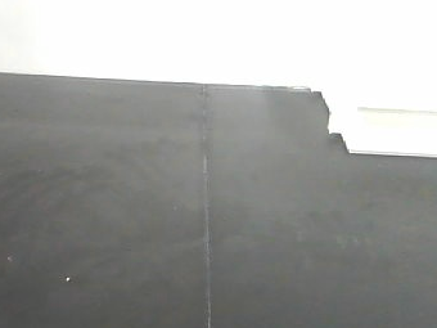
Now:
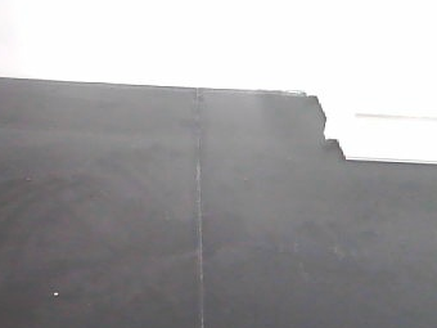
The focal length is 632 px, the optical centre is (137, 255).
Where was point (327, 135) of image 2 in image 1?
[330, 129]
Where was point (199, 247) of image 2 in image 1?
[206, 236]
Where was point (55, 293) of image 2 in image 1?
[67, 279]
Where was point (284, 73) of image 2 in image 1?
[289, 70]
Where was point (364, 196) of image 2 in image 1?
[367, 187]
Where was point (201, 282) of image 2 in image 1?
[207, 268]
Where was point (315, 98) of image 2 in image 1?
[319, 94]
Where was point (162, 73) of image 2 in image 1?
[169, 70]
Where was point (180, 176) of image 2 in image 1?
[187, 169]
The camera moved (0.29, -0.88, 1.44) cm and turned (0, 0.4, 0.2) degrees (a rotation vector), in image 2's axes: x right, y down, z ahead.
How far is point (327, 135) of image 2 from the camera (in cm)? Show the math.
Match in image 1: (330, 129)
Lens distortion: small
Without the rotation = (330, 129) rotated by (0, -0.4, -0.2) degrees = (325, 129)
Disparity in y = 129 - 135 = -6 px, too small to triangulate
Depth by eye: about 64.0 cm
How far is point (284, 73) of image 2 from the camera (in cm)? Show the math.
Match in image 1: (289, 70)
Lens distortion: small
Without the rotation = (289, 70) rotated by (0, -0.4, -0.2) degrees = (284, 70)
Disparity in y = 70 - 73 = -3 px, too small to triangulate
Depth by eye: about 76.8 cm
